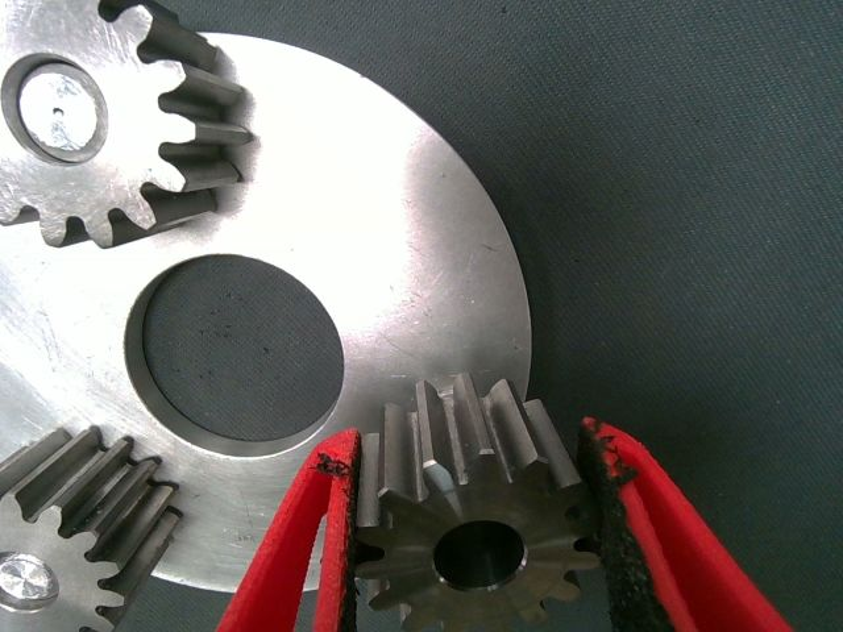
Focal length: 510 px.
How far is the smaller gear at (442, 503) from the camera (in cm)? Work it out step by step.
Real size ≈ 3.8 cm
Edge pixels: (358, 503), (593, 503)
Apparent size = 593 - 358 = 235 px
Distance = focal length * real size / apparent size = 510 * 3.8 / 235 = 8.2 cm
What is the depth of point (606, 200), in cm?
11.5
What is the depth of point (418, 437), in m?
0.089
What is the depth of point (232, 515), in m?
0.128
